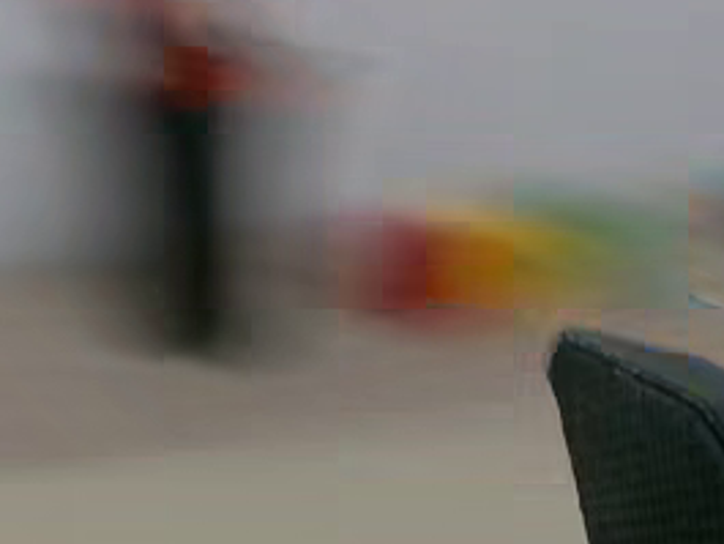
Relative to the camera, the point at column 577, row 452 sits at a depth of eleven centimetres.
Relative to the camera, the point at column 687, row 457 sits at a depth of eight centimetres.
Relative to the camera, the point at column 681, row 370 sits at a depth of nine centimetres.
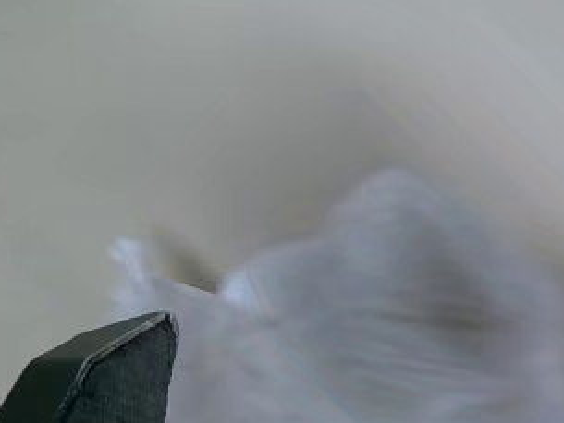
Relative to the camera, the point at column 128, row 396 sits at a depth of eight centimetres.
Relative to the camera, the point at column 130, row 346 sits at a depth of eight centimetres.
Relative to the camera, the point at column 130, row 324 sits at a depth of nine centimetres.
